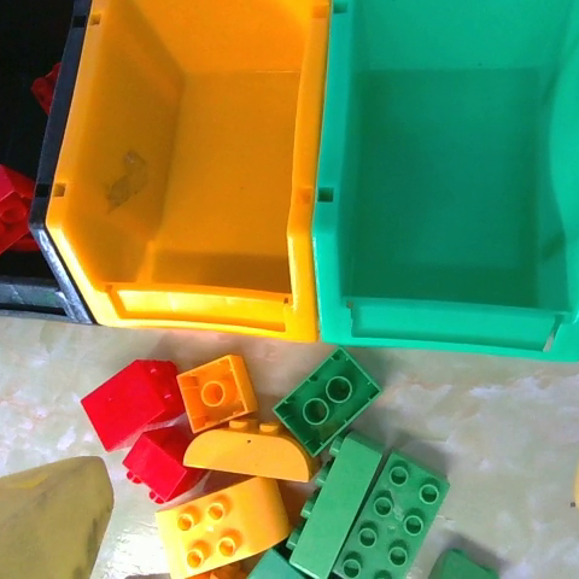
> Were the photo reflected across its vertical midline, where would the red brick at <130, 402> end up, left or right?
Right.
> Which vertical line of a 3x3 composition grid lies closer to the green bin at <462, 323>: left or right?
Right.
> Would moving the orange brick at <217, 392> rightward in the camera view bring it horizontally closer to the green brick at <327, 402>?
Yes.
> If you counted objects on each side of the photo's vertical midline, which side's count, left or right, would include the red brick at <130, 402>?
Left.
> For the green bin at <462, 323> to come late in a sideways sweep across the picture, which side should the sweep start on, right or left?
Left.
